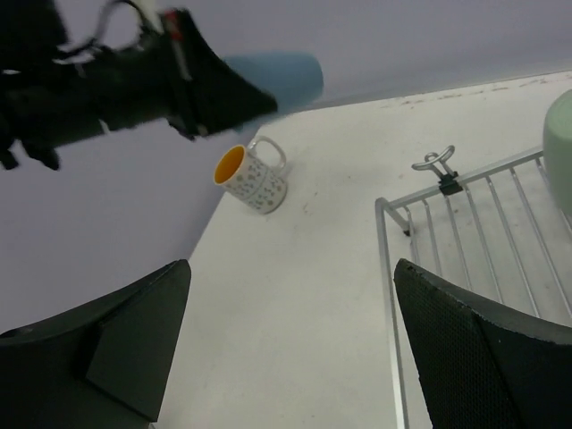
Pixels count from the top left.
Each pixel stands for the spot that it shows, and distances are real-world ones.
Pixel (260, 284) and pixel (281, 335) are 11 centimeters apart.
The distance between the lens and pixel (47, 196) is 66 centimeters.
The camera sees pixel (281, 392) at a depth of 48 centimeters.
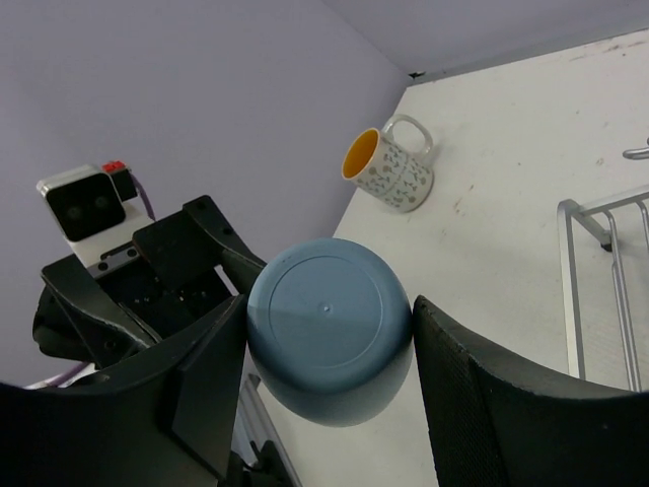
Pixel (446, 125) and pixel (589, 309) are 39 centimeters apart.
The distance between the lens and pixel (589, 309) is 36 centimeters.
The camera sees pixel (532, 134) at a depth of 49 centimeters.
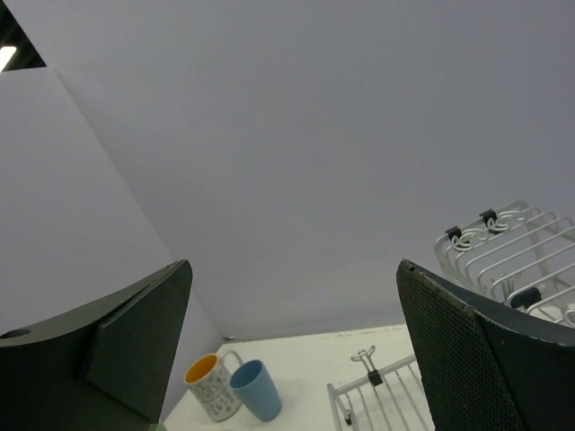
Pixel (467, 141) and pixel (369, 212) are 23 centimeters apart.
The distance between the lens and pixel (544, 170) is 58 centimeters.
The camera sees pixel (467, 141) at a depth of 61 centimeters.
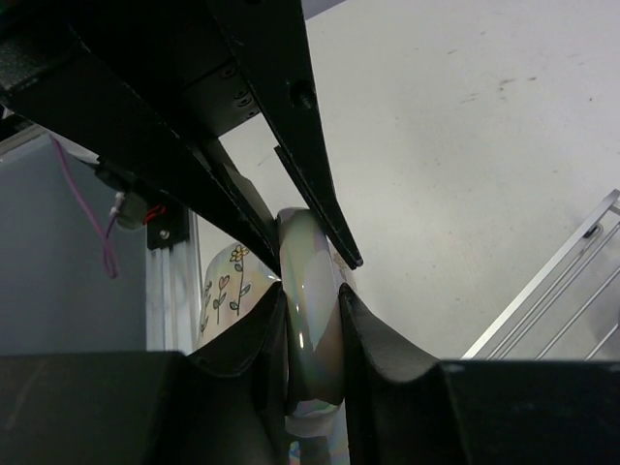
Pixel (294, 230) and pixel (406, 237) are 33 centimeters apart.
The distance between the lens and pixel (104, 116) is 9 centimeters.
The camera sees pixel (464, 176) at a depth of 45 centimeters.
